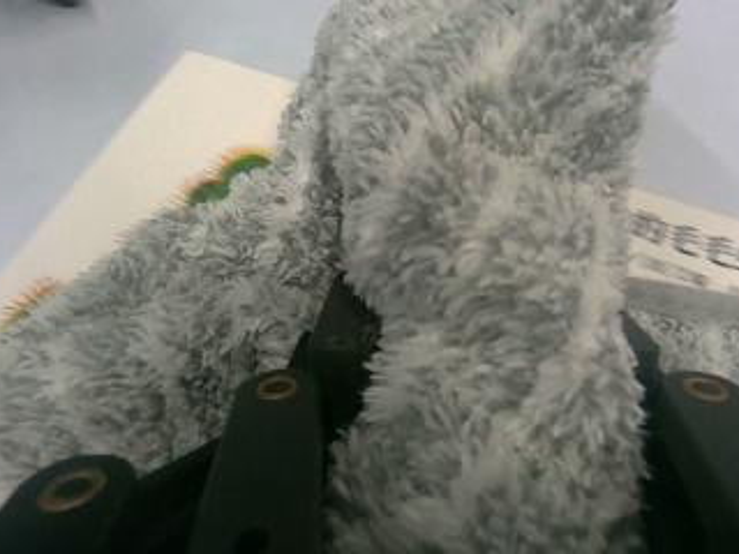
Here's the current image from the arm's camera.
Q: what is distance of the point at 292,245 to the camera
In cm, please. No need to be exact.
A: 10 cm.
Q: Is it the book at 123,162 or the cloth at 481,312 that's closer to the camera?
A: The cloth.
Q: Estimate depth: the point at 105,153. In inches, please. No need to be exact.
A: 6 in.
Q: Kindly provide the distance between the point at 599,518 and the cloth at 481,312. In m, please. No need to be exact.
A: 0.03 m.
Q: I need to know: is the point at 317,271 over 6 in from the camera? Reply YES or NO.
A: NO.
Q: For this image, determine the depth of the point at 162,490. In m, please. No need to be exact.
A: 0.06 m.
